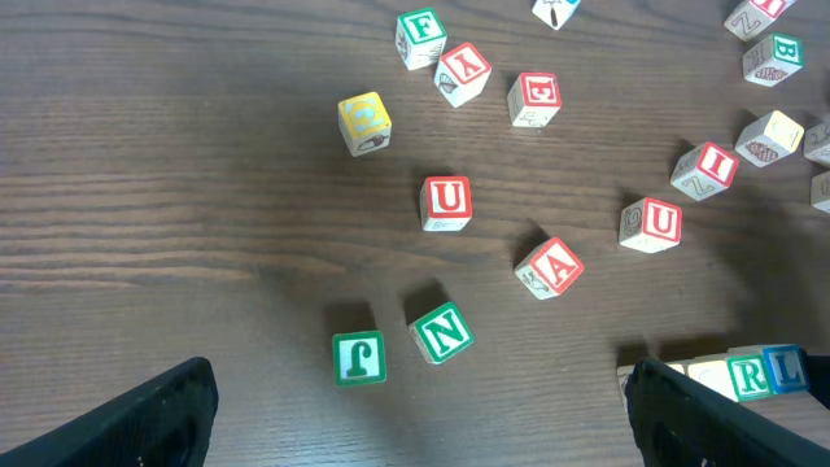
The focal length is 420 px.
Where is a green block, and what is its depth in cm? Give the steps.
Position in the image: (358, 345)
Edges: (357, 332), (361, 384)
Apparent size = sqrt((361 - 357)**2 + (384 - 332)**2) = 52 px
True size ~ 3.0 cm
Distance = focal length * true size / apparent size = 420 * 3.0 / 52 = 24.2 cm
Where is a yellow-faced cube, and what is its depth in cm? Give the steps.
Position in the image: (365, 121)
Edges: (355, 97), (374, 150)
Apparent size = sqrt((374 - 355)**2 + (150 - 97)**2) = 56 px
True size ~ 3.9 cm
Distance = focal length * true size / apparent size = 420 * 3.9 / 56 = 29.2 cm
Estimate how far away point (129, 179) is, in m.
0.291
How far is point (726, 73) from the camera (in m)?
0.396
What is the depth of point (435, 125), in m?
0.336
